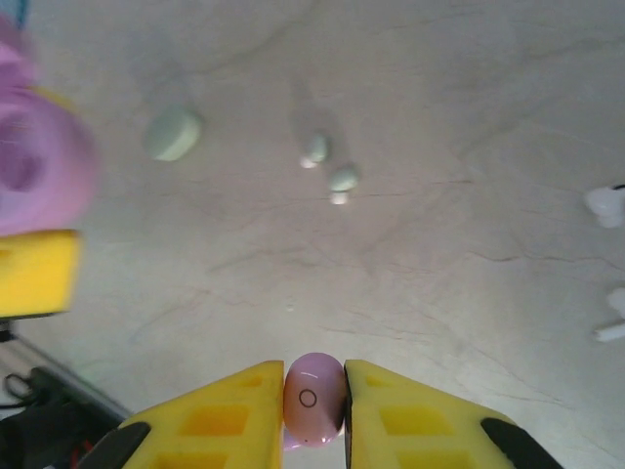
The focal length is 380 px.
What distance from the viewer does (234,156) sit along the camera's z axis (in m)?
0.34

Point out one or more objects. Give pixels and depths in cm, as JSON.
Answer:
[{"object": "pale pebble-shaped case", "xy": [174, 133], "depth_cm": 34.6}, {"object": "purple earbud", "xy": [312, 399], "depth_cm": 8.4}]

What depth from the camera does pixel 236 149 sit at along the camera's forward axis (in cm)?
34.0

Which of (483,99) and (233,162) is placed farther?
(233,162)

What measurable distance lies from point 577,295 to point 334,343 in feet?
0.52

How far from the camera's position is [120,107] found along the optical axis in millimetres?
425

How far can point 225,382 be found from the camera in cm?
7.8

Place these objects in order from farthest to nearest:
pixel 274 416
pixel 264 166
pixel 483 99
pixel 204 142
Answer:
pixel 204 142
pixel 264 166
pixel 483 99
pixel 274 416

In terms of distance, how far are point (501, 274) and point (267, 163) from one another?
0.20 metres

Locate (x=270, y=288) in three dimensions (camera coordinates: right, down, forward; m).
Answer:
(-0.031, 0.044, 0.317)

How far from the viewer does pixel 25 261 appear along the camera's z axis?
0.366 ft

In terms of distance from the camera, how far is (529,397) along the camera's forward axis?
224 mm

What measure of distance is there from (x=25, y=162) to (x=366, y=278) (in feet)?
0.71

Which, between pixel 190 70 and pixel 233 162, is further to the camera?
pixel 190 70

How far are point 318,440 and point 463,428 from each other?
0.117 feet

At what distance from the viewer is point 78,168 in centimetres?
10.4

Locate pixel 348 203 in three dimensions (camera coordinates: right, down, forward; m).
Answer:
(0.030, -0.024, 0.285)

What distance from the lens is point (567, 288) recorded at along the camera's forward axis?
21.7cm
